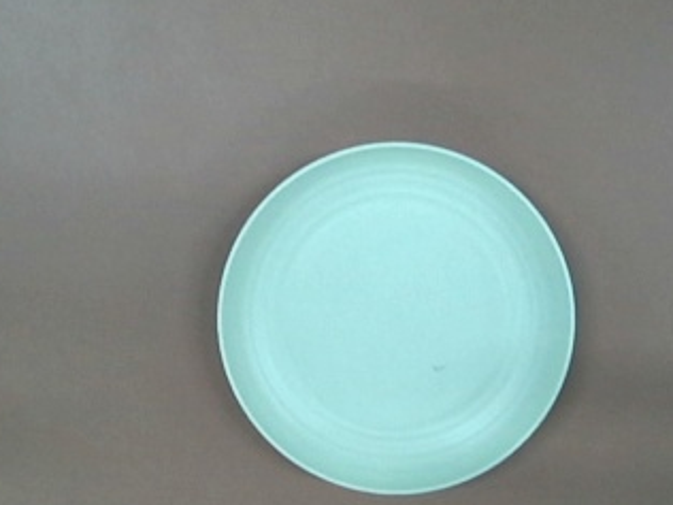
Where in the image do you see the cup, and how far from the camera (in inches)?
I can't spot any cup.
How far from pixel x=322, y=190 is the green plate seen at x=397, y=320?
Straight line: 4 in.
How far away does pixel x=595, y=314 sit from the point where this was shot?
Looks like 21 in.
